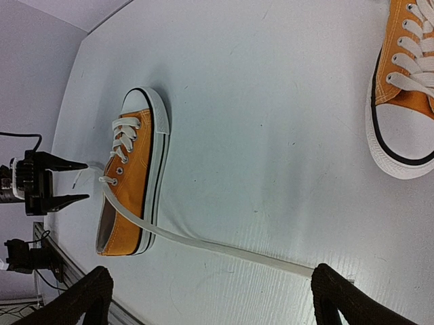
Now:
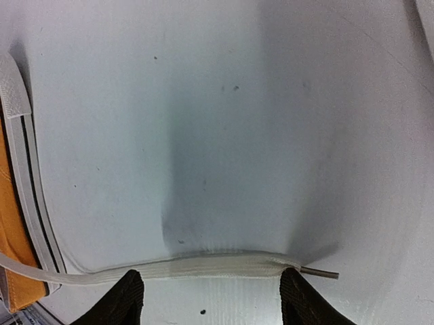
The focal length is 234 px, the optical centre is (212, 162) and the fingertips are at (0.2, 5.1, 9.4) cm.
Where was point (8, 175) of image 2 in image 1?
[146, 165]
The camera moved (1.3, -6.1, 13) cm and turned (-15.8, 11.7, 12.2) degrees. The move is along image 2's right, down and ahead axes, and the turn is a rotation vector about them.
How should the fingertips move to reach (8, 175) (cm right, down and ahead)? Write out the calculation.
Match in image 1: (146, 165)
Lens distortion: too large to triangulate
Depth by eye ≈ 13.8 cm
Right of the camera ≈ -16.3 cm
Down from the camera ≈ 1.0 cm
From the fingertips = (right, down, depth) - fingertips = (-16.3, 1.0, 13.8) - (0.2, 5.1, 9.4) = (-16.5, -4.1, 4.4) cm
If I closed now, would that point be between the fingertips? no
